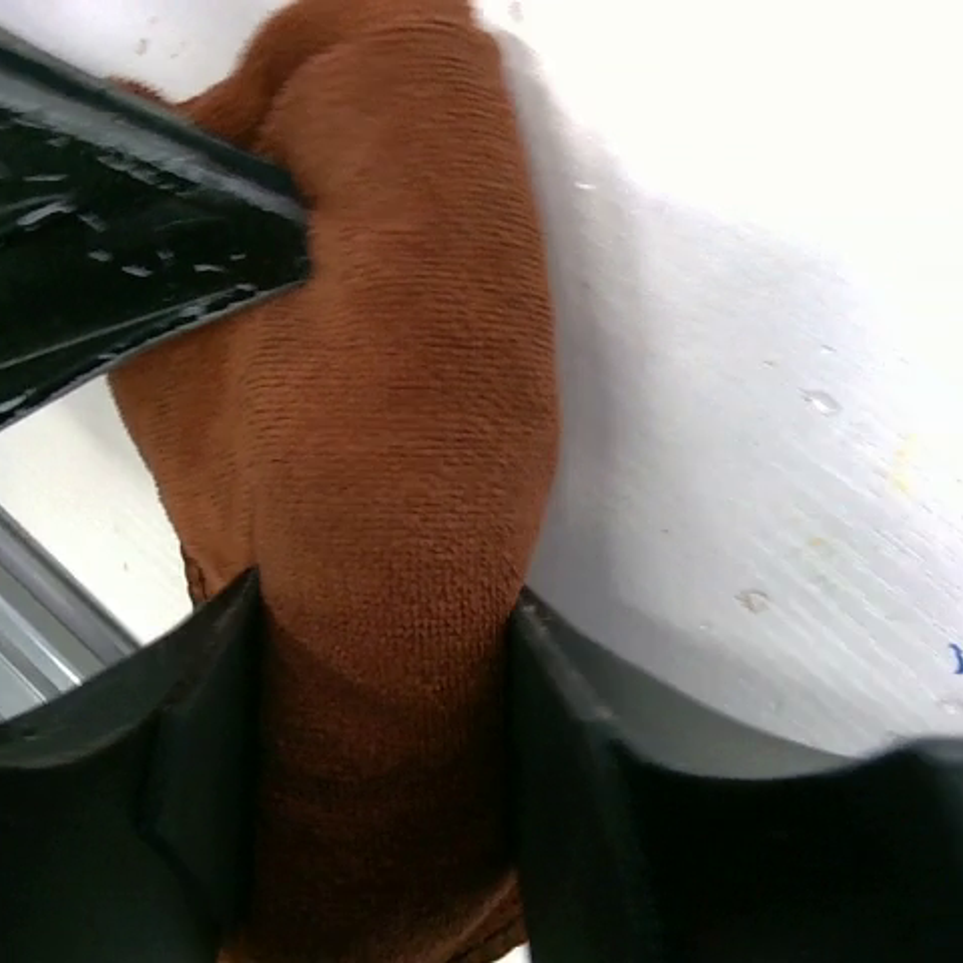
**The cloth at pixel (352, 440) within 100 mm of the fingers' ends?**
Yes.

